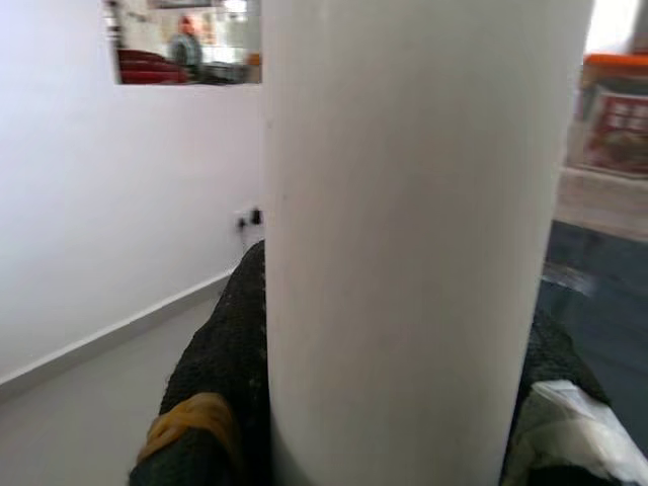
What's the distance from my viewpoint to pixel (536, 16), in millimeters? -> 52
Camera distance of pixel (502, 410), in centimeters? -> 6.1
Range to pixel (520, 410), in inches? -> 2.5
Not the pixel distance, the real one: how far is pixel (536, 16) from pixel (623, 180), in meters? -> 1.198
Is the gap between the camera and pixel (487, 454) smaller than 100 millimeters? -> yep
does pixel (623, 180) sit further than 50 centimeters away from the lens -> yep
